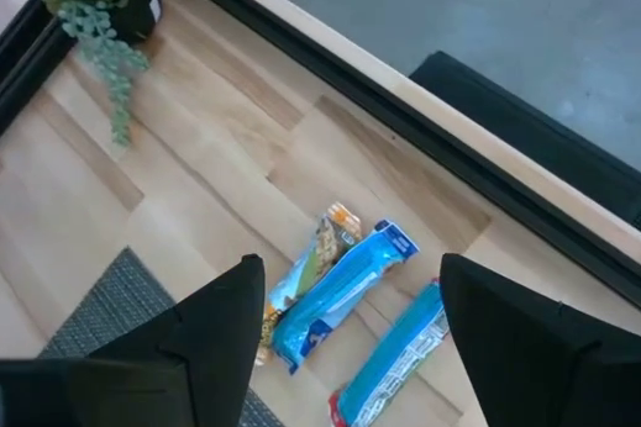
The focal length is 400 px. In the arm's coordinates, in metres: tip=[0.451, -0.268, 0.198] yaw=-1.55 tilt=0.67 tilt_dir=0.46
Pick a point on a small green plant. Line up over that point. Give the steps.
Small green plant: at (80, 5)
Spot straight below the gripper: (423, 293)
Offset right in the picture ≈ -0.271 m
Offset up in the picture ≈ 0.247 m
Picture right, in the arm's axes = (cos(yaw), sin(yaw)) = (cos(-1.55), sin(-1.55)) = (0.021, -1.000)
Picture up, in the arm's axes = (-sin(yaw), cos(yaw)) = (1.000, 0.021)
Move = offset right × picture right + offset up × picture up = -0.271 × (0.021, -1.000) + 0.247 × (1.000, 0.021) = (0.241, 0.276) m
Target = tip + move = (0.451, -0.268) + (0.241, 0.276) = (0.692, 0.008) m
Distance to move = √(0.241² + 0.276²) = 0.366 m
Lined up before the move (within 0.02 m)? 0.366 ≥ 0.02, so no
